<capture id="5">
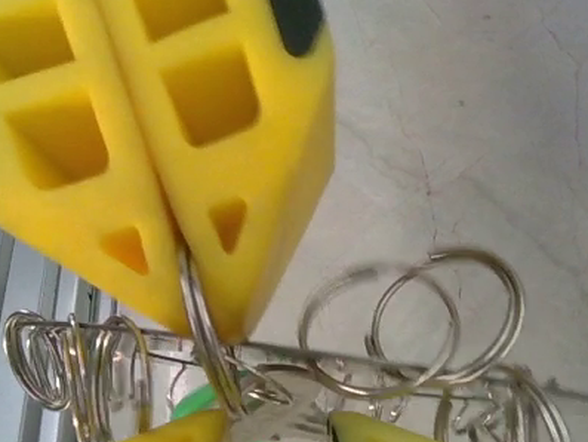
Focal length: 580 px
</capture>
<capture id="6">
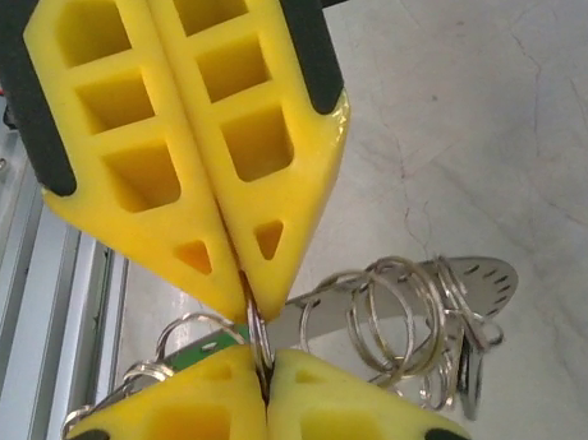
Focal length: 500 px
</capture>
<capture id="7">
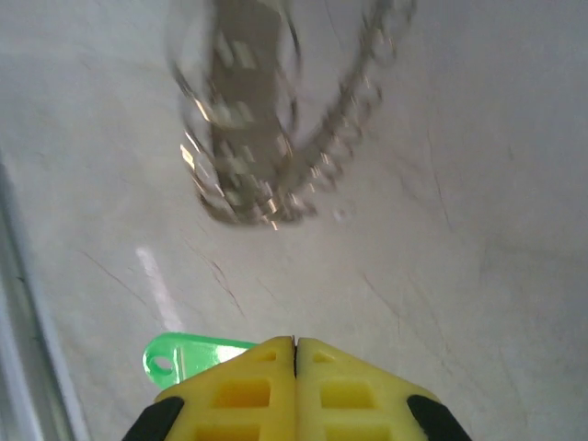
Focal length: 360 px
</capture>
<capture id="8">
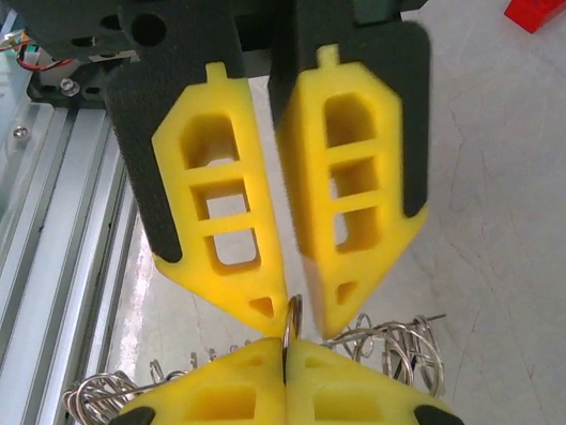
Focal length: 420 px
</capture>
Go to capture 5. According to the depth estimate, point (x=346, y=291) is 253 millimeters from the camera.
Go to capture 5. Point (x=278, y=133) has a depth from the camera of 69 millimeters.
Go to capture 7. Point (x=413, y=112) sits 201 millimeters from the camera.
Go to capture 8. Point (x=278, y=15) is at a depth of 94 millimeters.
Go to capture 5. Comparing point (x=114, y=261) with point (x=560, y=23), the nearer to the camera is point (x=114, y=261).
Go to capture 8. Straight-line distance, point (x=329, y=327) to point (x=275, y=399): 34 millimeters.
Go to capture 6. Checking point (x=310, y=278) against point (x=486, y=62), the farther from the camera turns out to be point (x=486, y=62).
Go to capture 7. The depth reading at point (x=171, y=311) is 185 millimeters.
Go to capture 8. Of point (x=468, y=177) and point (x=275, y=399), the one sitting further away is point (x=468, y=177).
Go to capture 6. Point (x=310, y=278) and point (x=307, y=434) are 179 millimeters apart.
